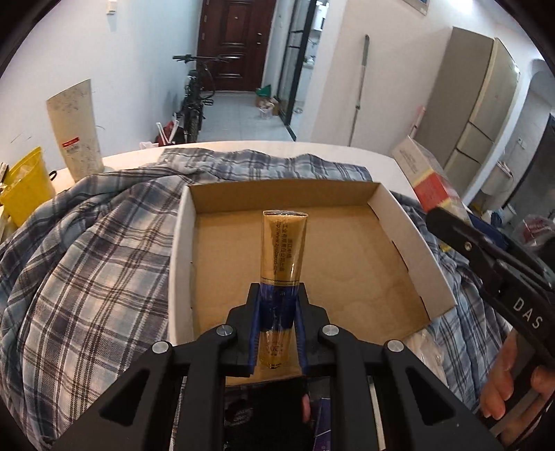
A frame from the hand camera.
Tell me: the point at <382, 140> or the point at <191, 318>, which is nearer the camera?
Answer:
The point at <191, 318>
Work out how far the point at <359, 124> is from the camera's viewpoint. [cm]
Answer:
131.9 centimetres
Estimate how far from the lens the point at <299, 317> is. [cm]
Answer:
9.2 centimetres
